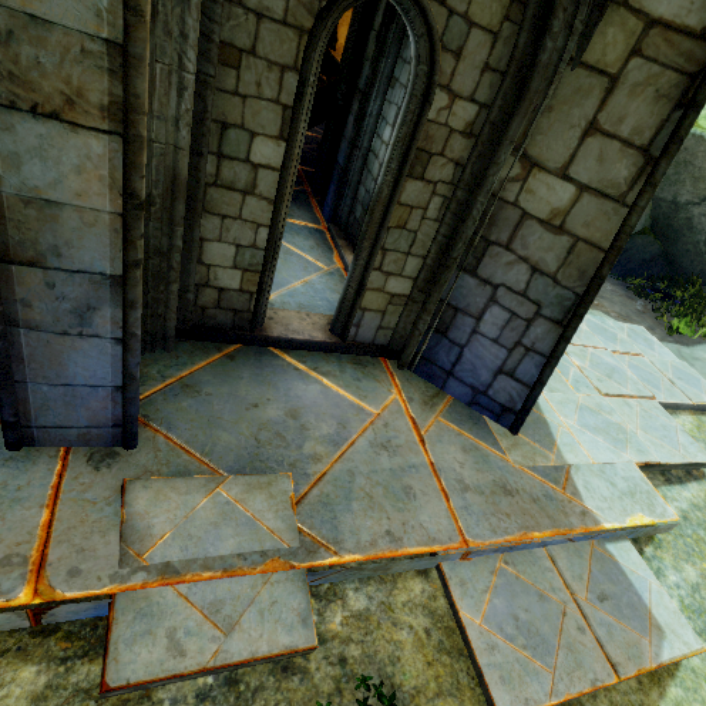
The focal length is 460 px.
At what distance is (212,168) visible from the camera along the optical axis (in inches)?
138

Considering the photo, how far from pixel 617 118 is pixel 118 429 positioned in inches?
163

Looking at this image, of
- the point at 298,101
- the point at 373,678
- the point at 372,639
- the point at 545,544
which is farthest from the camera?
the point at 545,544

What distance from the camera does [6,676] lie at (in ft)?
7.50

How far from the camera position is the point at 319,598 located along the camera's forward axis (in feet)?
9.81

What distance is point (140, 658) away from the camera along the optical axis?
234 centimetres

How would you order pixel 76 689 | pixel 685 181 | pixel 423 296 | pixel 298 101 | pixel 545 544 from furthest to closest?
pixel 685 181, pixel 423 296, pixel 545 544, pixel 298 101, pixel 76 689

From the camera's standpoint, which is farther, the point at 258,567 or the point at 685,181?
the point at 685,181

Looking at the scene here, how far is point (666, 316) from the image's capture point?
9903 millimetres

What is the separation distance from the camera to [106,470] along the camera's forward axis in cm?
308

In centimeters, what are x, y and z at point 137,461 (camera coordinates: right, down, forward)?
(-146, 76, 320)

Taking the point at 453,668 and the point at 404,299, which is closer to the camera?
the point at 453,668

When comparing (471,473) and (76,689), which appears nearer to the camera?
(76,689)

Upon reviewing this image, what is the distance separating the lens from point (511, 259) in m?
4.04

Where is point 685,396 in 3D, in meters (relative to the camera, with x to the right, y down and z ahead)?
(5.39, 0.71, 6.94)

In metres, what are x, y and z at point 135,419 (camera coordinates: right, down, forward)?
(-1.44, 0.46, 3.14)

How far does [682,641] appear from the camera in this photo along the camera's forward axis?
3.38m

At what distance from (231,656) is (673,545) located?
4.46 m

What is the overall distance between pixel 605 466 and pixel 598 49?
12.6 feet

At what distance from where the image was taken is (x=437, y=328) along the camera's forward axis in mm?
4668

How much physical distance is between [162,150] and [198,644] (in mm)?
2987

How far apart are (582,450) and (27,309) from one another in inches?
197

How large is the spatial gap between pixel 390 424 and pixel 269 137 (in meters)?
2.54
